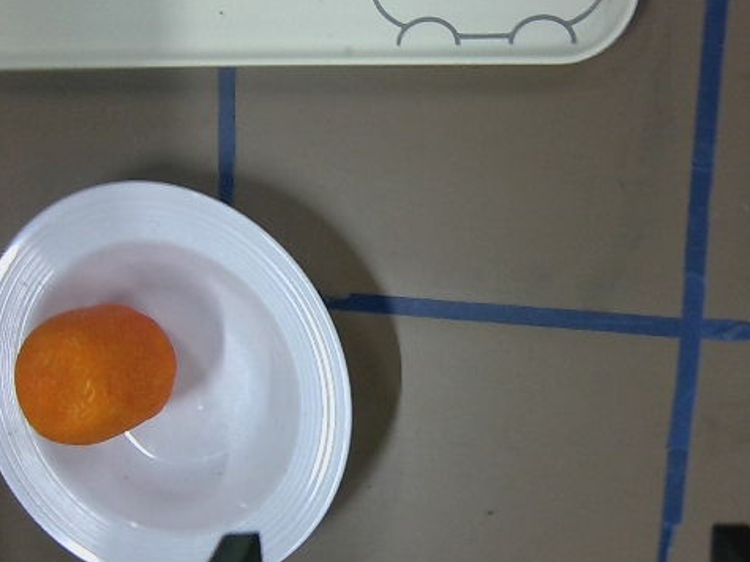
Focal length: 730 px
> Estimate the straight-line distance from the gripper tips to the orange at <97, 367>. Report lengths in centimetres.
~25.1 cm
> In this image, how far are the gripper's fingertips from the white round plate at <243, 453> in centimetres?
~27.5 cm
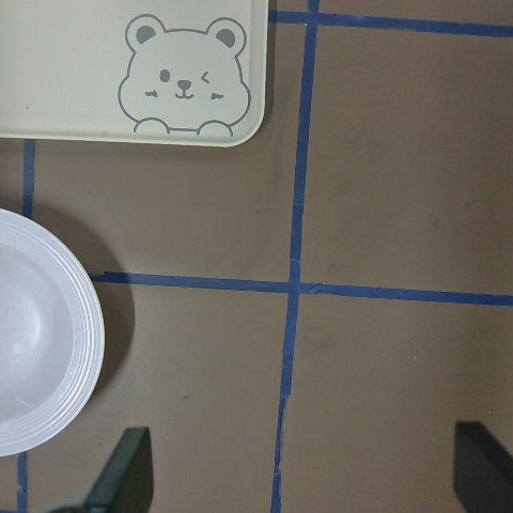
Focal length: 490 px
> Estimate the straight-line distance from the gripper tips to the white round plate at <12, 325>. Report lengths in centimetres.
~38.0 cm
